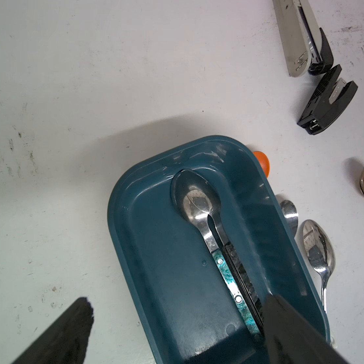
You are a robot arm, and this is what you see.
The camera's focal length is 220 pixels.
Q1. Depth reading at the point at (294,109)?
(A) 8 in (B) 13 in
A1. B

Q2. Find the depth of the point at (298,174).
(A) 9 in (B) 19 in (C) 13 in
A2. C

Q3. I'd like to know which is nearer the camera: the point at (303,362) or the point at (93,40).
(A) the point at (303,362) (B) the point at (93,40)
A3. A

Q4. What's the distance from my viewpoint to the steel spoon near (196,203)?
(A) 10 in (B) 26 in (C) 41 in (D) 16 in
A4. A

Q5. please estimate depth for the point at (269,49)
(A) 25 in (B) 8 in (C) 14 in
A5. C

